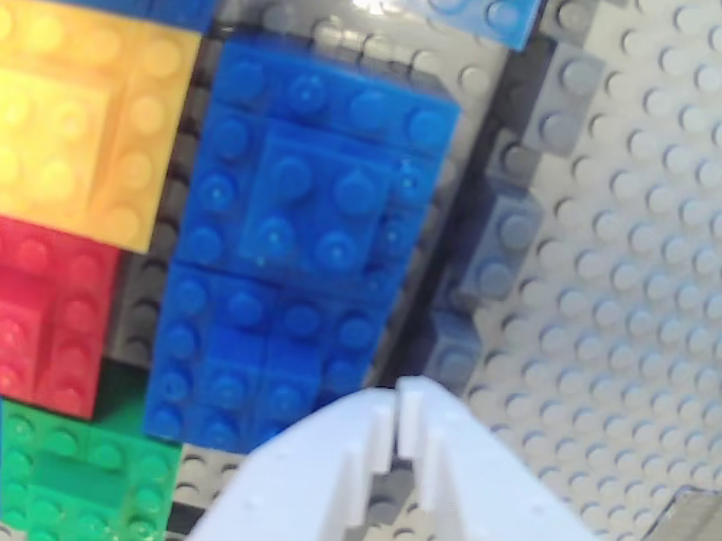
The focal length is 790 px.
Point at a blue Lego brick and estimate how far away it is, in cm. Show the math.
Location: (267, 76)
Edges: (219, 62), (454, 127)
Size in pixels = sqrt((454 - 219)^2 + (127 - 62)^2) = 244 px
Physical size ≈ 3.2 cm
Distance = focal length * physical size / size in pixels = 790 * 3.2 / 244 = 10.4 cm
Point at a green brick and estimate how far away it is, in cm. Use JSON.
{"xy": [86, 485], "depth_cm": 11.6}
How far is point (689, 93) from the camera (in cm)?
12.1
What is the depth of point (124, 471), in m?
0.12
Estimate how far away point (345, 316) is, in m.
0.11
